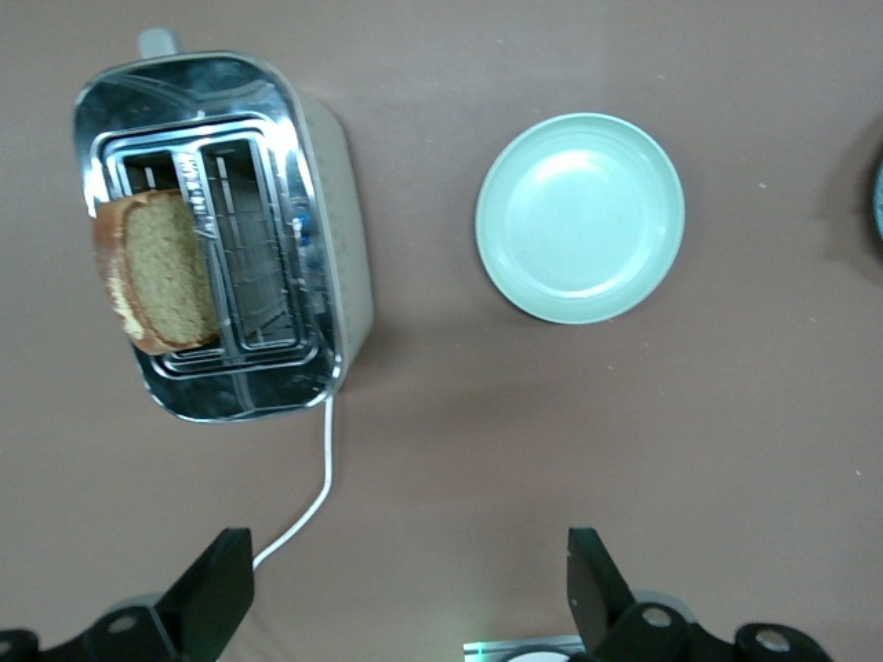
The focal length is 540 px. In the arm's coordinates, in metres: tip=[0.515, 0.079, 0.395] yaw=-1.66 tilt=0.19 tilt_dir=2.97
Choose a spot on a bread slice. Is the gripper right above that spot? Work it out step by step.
Bread slice: at (152, 262)
Where the gripper would land: (441, 288)
Gap right in the picture ~ -0.178 m
Gap up in the picture ~ 0.060 m
Picture right, in the arm's axes = (cos(yaw), sin(yaw)) = (cos(-1.66), sin(-1.66)) = (-0.089, -0.996)
Picture up, in the arm's axes = (-sin(yaw), cos(yaw)) = (0.996, -0.089)
Move = gap right * picture right + gap up * picture up = -0.178 * (-0.089, -0.996) + 0.060 * (0.996, -0.089) = (0.076, 0.172) m
New position = tip + move = (0.515, 0.079) + (0.076, 0.172) = (0.591, 0.251) m
Length of the move = sqrt(0.076**2 + 0.172**2) = 0.188 m
Lined up (within 0.02 m)? 0.188 >= 0.02, so no
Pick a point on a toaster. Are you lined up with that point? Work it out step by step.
Toaster: at (213, 127)
Where the gripper would land: (441, 288)
Gap right in the picture ~ -0.139 m
Gap up in the picture ~ 0.142 m
Picture right, in the arm's axes = (cos(yaw), sin(yaw)) = (cos(-1.66), sin(-1.66)) = (-0.089, -0.996)
Picture up, in the arm's axes = (-sin(yaw), cos(yaw)) = (0.996, -0.089)
Move = gap right * picture right + gap up * picture up = -0.139 * (-0.089, -0.996) + 0.142 * (0.996, -0.089) = (0.154, 0.126) m
New position = tip + move = (0.515, 0.079) + (0.154, 0.126) = (0.669, 0.205) m
Length of the move = sqrt(0.154**2 + 0.126**2) = 0.199 m
Lined up (within 0.02 m)? 0.199 >= 0.02, so no
